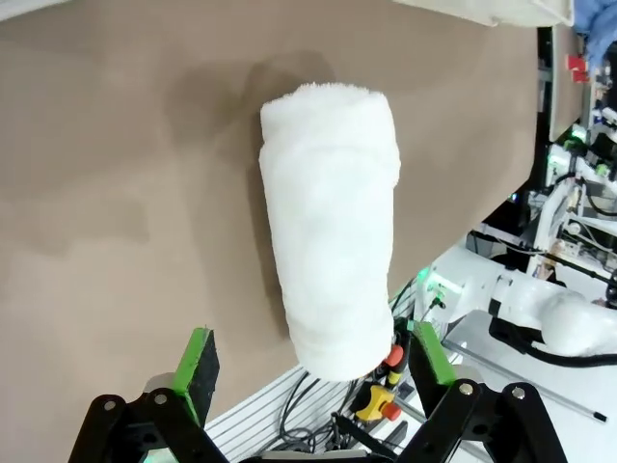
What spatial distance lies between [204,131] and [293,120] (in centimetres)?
5.4

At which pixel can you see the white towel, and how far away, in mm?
[330, 271], 217 mm

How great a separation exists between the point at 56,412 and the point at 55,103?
193 mm

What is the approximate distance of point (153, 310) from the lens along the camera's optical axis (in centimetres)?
20.5

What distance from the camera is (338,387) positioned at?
2.186 feet

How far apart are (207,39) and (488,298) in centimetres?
70.2

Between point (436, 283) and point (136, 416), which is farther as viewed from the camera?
point (436, 283)

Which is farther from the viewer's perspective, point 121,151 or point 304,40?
point 304,40

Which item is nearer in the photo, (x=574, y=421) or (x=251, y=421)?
(x=251, y=421)

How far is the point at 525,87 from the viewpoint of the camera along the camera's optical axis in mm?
540

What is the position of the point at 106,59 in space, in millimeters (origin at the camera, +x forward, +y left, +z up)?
(141, 103, 91)

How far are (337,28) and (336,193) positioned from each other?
0.446ft

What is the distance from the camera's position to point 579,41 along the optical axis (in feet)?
4.663

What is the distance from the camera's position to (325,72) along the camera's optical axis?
0.236m

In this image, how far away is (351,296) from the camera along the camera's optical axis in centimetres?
22.8

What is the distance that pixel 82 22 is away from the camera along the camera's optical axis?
0.125 m

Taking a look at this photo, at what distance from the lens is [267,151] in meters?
0.196

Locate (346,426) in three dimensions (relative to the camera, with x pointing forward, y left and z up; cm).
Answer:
(59.8, -7.3, -36.2)
